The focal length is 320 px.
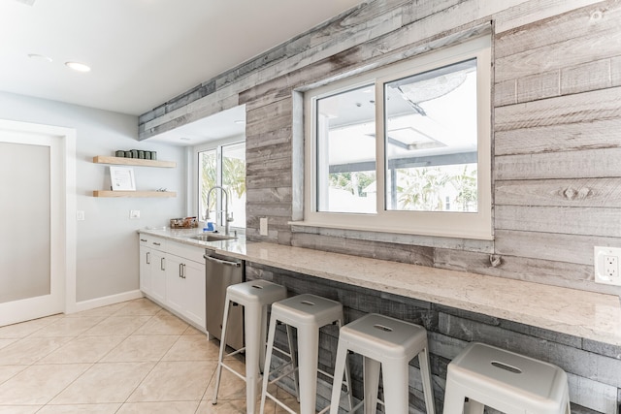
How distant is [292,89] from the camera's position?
222 centimetres

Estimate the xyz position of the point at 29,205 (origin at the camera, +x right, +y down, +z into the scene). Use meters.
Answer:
(-3.01, -0.02, 3.42)

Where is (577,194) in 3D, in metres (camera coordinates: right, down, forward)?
(0.99, -0.05, 1.18)

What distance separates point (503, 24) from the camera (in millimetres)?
1358

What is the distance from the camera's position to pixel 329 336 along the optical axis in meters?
1.92

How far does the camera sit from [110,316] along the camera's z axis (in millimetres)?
3484

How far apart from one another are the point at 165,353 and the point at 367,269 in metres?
2.08

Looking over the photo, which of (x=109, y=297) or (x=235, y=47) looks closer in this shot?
(x=235, y=47)

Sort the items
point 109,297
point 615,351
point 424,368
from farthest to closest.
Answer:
point 109,297 → point 424,368 → point 615,351

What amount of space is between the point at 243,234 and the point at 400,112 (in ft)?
7.84

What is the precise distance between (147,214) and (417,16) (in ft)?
12.6

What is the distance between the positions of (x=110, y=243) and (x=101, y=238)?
0.11 metres

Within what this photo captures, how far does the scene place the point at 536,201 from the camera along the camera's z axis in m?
1.27

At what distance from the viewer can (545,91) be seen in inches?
49.1

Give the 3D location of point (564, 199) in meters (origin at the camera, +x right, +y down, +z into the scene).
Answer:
(0.96, -0.03, 1.21)

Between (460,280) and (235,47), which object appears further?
(235,47)

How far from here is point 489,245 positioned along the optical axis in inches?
54.6

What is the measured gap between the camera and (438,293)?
112cm

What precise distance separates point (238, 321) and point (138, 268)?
230 centimetres

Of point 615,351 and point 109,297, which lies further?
point 109,297

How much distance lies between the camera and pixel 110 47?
2303mm

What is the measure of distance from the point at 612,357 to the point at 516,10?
1.36 m

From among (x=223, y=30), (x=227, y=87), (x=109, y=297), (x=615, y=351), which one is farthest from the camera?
(x=109, y=297)
